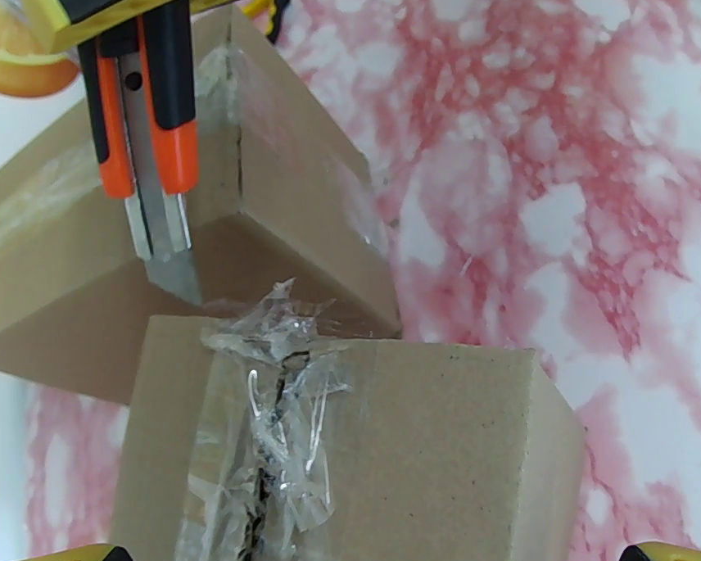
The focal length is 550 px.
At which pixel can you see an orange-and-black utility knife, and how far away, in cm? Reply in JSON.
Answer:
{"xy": [153, 137], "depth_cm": 13.7}

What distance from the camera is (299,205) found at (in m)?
0.24

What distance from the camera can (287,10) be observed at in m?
0.50

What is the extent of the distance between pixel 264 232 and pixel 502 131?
20.8 centimetres

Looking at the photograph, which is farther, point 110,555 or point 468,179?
point 468,179

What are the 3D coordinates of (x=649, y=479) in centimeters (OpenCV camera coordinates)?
(15.0, 9.8, 23.3)

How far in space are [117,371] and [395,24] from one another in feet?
1.12

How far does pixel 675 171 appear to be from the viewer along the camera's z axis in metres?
0.28

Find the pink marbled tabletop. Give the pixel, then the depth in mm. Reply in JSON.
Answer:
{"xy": [599, 219], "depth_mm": 295}

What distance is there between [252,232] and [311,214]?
5.0 cm

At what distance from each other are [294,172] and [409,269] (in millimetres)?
121

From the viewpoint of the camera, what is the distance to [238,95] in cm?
21.2

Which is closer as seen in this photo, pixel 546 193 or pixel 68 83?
pixel 546 193

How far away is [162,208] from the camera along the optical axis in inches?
5.99

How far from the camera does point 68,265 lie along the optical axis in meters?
0.22

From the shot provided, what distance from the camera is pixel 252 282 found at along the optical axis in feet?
0.77

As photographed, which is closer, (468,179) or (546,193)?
(546,193)

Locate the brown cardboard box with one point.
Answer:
[418,481]

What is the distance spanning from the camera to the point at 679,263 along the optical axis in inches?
10.43

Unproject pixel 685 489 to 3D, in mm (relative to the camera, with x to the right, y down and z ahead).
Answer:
(167, 102, 223)
